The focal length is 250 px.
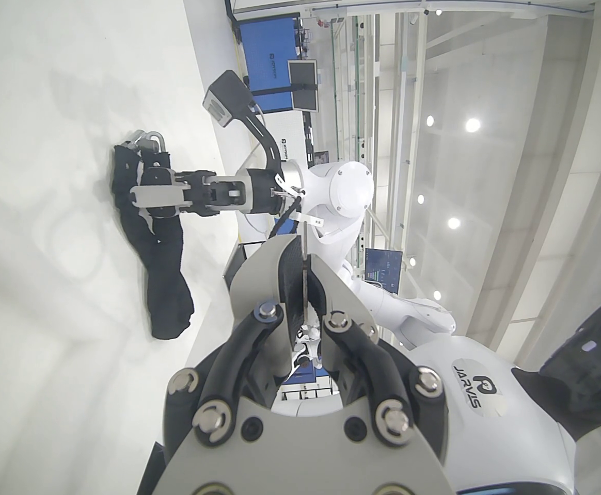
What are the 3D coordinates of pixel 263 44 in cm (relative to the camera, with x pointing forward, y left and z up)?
(378.1, 58.3, 316.3)

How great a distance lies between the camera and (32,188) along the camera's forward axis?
184 millimetres

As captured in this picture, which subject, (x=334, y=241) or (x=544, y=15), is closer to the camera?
(x=334, y=241)

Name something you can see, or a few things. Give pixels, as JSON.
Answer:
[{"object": "thin silver metal key", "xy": [304, 242]}]

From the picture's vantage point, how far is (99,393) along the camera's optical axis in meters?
0.219

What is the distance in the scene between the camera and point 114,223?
10.67 inches

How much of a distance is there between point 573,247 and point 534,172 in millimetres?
1178

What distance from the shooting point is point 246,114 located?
257 millimetres

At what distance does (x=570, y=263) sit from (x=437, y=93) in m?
3.370

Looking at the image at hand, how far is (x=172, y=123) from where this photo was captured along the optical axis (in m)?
0.424

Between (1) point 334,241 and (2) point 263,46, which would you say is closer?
(1) point 334,241

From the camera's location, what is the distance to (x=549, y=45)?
103.03 inches

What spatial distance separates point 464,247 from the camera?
13.604 ft

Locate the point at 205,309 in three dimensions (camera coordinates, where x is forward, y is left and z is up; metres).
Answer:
(0.480, 0.186, -0.122)

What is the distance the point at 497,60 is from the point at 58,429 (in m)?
4.985

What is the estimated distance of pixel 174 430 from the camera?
0.202ft

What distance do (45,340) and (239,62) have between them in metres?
4.902
